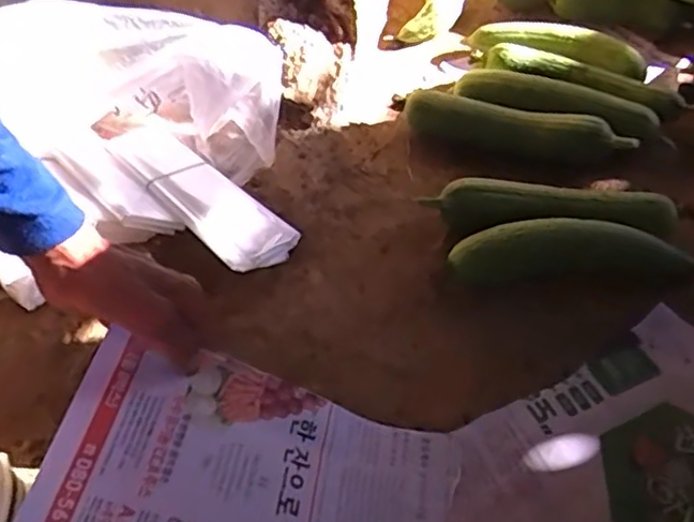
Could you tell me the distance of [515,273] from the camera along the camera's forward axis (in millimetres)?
576

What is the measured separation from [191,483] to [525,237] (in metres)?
0.335

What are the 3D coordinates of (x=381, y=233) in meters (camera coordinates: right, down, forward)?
(0.033, -0.027, 0.642)

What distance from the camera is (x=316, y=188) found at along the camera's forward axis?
693mm

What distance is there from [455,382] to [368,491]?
0.115 metres

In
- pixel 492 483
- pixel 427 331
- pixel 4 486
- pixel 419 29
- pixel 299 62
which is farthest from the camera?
pixel 419 29

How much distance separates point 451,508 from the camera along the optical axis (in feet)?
1.585

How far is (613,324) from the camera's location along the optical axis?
1.857 ft

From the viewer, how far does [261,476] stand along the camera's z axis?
0.461 meters

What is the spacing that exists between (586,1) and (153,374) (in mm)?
735

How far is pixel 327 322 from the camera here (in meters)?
0.590

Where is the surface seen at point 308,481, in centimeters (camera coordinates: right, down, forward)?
(-2.6, 15.2, 47.4)

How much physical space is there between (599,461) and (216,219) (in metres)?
0.386

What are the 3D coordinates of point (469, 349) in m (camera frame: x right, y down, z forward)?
(0.101, 0.073, 0.557)

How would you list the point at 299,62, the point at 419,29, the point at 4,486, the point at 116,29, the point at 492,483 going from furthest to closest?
the point at 419,29, the point at 299,62, the point at 116,29, the point at 492,483, the point at 4,486

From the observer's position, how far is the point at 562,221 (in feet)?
1.959

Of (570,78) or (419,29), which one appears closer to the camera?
(570,78)

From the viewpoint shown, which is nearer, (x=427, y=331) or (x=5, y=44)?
(x=427, y=331)

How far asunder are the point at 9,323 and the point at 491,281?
0.418 metres

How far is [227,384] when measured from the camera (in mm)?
486

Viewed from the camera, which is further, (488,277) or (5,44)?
(5,44)

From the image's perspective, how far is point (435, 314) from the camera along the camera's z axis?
1.898 feet

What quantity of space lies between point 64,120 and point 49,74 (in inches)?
1.94
